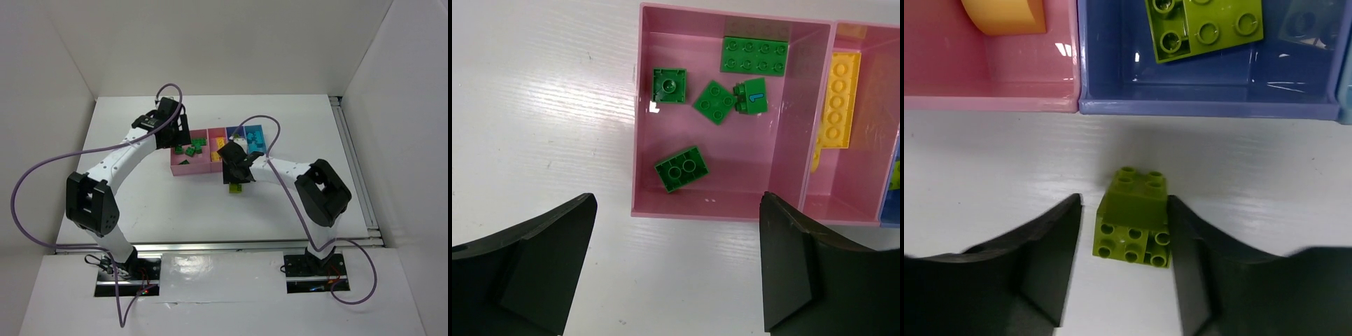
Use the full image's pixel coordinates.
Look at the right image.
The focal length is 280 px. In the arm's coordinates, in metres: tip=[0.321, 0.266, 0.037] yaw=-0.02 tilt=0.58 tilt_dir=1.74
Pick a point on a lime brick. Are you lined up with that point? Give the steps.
Lime brick: pixel (1131, 216)
Where the gripper would land: (1123, 201)
Error right in the picture ≈ 0.005 m
Error up in the picture ≈ -0.006 m
Picture right, in the arm's axes = (cos(yaw), sin(yaw)) = (cos(-0.02), sin(-0.02)) = (1.000, -0.020)
Picture up, in the arm's axes = (-sin(yaw), cos(yaw)) = (0.020, 1.000)
Move = error right × picture right + error up × picture up = 0.005 × (1.000, -0.020) + (-0.006) × (0.020, 1.000) = (0.005, -0.006) m
Target = tip + move = (0.321, 0.266) + (0.005, -0.006) = (0.326, 0.260) m
Length of the move = √(0.005² + (-0.006)²) = 0.008 m
Lined up (within 0.02 m)? 0.008 < 0.02, so yes
